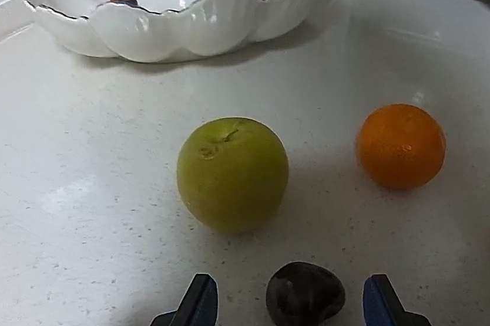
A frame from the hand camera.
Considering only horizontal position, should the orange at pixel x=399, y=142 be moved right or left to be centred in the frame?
left
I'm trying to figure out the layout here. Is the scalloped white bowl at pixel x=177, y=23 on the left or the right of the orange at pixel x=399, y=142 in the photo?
left
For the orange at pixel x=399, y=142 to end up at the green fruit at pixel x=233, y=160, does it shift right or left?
left
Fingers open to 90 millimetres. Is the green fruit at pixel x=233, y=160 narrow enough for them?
Yes.
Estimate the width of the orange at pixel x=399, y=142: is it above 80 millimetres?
No.
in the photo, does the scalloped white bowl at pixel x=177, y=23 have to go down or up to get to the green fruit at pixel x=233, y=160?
down
